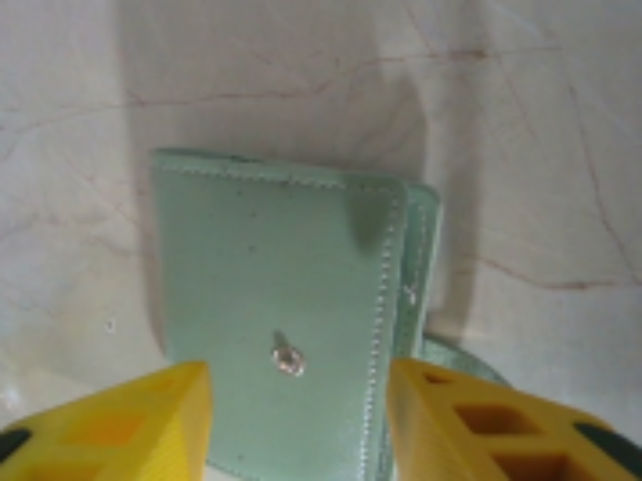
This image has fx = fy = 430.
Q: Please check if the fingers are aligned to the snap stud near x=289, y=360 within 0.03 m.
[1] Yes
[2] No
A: 1
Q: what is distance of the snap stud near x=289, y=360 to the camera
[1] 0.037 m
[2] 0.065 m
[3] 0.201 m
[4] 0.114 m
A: 4
